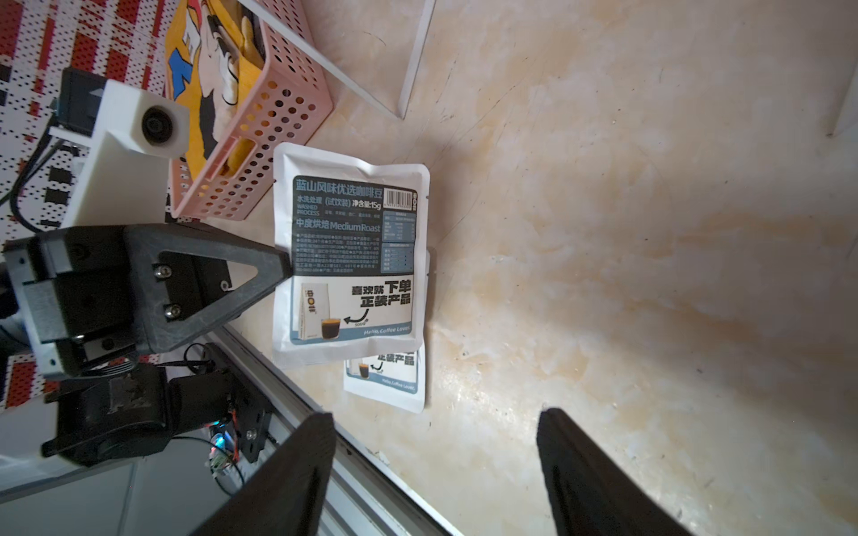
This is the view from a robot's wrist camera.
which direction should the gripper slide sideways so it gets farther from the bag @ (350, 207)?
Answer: Right
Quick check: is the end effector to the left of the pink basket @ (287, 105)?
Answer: No
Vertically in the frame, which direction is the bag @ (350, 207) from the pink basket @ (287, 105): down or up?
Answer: Down
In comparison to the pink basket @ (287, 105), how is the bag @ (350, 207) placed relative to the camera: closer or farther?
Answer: Closer
